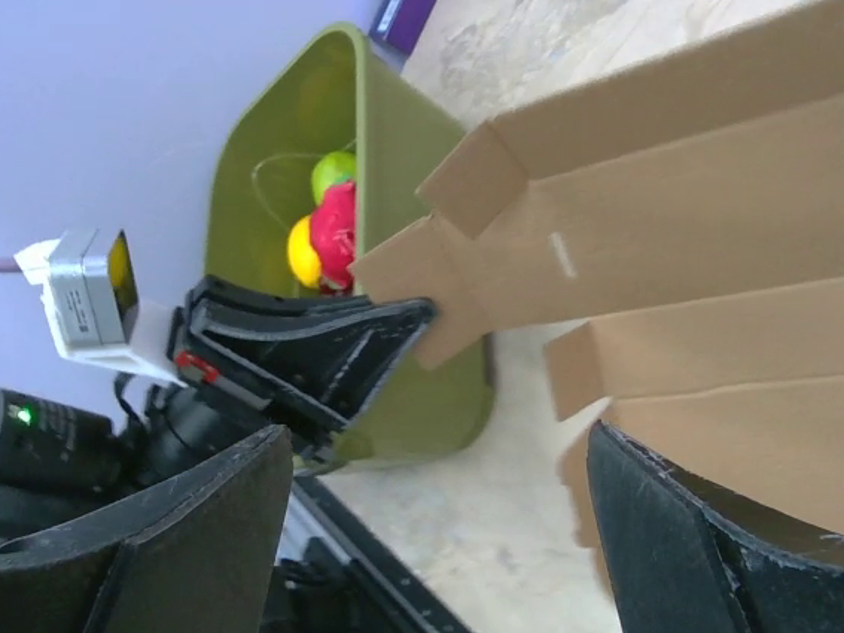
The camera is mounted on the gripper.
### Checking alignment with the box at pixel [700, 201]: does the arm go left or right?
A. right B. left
A.

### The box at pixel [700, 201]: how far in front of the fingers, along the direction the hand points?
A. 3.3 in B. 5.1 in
B.

